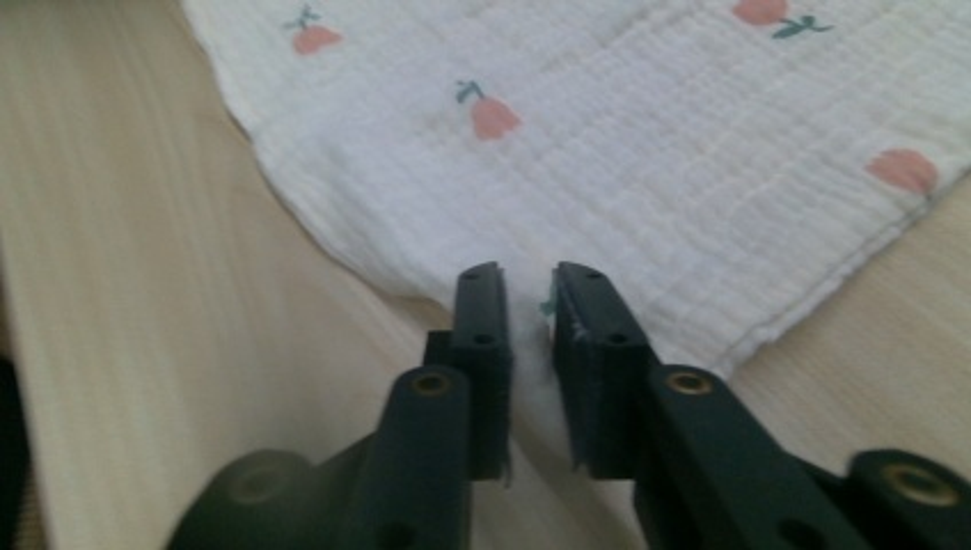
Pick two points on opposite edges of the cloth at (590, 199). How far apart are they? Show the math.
Real size ≈ 17.8 cm
Endpoints: (282, 199), (937, 199)
Apparent size = 937 − 282 = 655 px
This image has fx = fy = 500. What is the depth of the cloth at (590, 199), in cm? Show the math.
Depth = focal length × real size ÷ apparent size = 500 × 17.8 ÷ 655 = 13.6 cm
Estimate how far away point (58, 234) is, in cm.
14.7
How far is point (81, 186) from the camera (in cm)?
15.6
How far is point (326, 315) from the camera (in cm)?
12.7
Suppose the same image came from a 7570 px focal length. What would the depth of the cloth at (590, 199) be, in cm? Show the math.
Depth = focal length × real size ÷ apparent size = 7570 × 17.8 ÷ 655 = 205.7 cm
